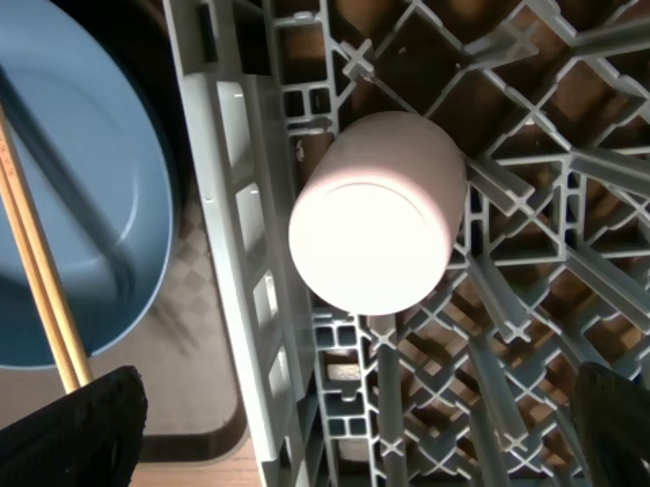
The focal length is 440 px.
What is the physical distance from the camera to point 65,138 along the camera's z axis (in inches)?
10.05

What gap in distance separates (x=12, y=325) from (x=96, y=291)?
49mm

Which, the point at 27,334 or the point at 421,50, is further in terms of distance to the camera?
the point at 27,334

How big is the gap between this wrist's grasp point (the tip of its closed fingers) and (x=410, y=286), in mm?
63

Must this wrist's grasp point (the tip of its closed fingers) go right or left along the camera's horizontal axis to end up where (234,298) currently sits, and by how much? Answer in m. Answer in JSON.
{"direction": "left", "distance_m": 0.038}

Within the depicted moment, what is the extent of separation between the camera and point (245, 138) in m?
0.18

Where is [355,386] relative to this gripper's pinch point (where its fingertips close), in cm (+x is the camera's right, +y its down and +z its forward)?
(1.5, 5.7, 18.5)

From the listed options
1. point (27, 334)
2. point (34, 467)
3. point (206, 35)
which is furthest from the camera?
point (27, 334)

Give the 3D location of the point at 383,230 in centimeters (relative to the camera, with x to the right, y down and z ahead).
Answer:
(2.0, -0.4, 14.3)

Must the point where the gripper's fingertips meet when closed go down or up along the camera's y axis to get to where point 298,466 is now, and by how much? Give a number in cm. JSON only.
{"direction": "down", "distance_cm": 8.0}

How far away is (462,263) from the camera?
0.24 m

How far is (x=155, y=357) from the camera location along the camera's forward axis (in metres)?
0.30

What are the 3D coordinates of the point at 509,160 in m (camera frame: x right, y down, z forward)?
(0.094, -0.042, 0.217)

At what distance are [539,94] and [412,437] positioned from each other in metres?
0.21

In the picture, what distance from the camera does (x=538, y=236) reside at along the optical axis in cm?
23.4

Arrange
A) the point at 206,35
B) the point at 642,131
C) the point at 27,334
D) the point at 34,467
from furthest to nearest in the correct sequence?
the point at 27,334 → the point at 642,131 → the point at 206,35 → the point at 34,467

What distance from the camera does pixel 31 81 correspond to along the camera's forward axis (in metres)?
0.25

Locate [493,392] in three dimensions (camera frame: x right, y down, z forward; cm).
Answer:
(8.2, 7.2, 20.8)

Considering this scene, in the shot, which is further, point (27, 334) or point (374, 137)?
point (27, 334)

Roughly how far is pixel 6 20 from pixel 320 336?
9.23 inches

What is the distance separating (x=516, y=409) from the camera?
0.19 metres

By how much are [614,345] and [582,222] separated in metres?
0.09

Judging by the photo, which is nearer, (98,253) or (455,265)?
(455,265)

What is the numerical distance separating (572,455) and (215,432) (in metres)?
0.24

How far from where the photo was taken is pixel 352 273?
0.15 meters

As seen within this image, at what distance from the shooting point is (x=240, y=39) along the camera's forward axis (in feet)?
0.63

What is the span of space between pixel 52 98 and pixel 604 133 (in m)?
0.29
